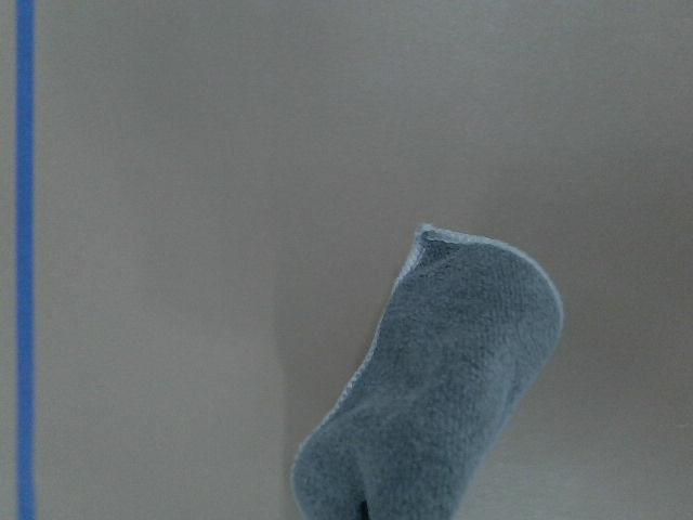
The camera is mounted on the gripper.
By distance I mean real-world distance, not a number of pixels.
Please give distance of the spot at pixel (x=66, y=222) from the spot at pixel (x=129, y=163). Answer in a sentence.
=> Going straight from the spot at pixel (x=66, y=222) to the spot at pixel (x=129, y=163) covers 47 mm.
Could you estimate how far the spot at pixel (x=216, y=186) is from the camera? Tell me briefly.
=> The spot at pixel (x=216, y=186) sits 257 mm from the camera.
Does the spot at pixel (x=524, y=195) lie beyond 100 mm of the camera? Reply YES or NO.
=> YES.
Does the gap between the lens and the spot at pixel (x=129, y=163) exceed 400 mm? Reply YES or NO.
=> NO.
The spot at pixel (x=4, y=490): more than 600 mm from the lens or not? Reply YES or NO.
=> NO.
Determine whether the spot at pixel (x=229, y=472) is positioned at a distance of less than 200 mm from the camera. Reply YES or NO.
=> NO.
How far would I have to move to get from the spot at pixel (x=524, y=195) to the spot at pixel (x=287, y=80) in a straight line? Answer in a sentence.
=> As the crow flies, the spot at pixel (x=524, y=195) to the spot at pixel (x=287, y=80) is 131 mm.
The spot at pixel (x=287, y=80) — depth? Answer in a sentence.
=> The spot at pixel (x=287, y=80) has a depth from the camera of 252 mm.
